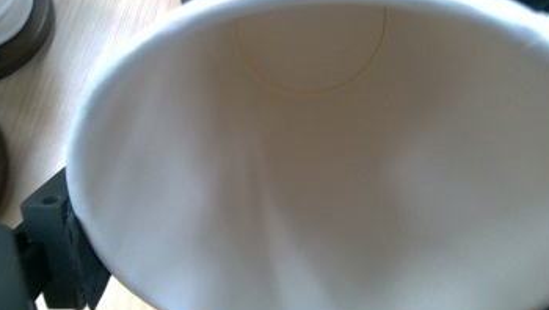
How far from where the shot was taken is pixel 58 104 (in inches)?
7.37

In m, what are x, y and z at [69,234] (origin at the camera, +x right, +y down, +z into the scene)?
(-0.034, 0.013, 0.055)

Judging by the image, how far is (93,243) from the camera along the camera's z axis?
5.8 centimetres

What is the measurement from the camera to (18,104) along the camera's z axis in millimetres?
180

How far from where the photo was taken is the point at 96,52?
203mm

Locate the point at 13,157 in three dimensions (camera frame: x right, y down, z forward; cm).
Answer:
(-14.1, 0.1, 17.3)

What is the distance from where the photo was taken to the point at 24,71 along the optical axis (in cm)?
18.6

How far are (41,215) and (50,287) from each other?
0.045 ft

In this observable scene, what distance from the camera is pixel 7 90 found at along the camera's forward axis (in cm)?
18.0

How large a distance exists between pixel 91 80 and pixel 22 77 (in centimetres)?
3.7

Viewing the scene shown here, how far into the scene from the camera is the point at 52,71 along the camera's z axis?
19.1 cm

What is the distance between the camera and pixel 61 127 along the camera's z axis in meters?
0.185

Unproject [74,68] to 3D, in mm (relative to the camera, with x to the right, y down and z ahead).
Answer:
(-121, -53, 196)

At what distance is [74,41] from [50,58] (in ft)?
0.058

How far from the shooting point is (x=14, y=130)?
17.6cm
